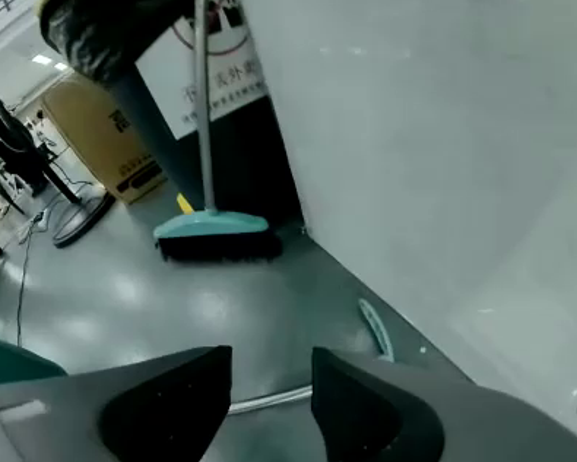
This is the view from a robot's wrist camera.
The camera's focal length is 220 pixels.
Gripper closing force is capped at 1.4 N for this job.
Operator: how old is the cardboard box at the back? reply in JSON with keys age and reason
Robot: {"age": null, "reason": "can't tell the box's age from a photo"}
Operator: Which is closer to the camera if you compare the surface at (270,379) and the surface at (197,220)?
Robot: The surface at (270,379)
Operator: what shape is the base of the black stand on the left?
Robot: Round, like a disc
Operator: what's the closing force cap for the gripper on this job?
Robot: The gripper closing force is capped at 1.4 N.
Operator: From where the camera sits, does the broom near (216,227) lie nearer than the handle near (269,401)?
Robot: No
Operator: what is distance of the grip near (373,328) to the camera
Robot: 0.294 metres
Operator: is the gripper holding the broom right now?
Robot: No, the broom is standing on the floor beyond the gripper.
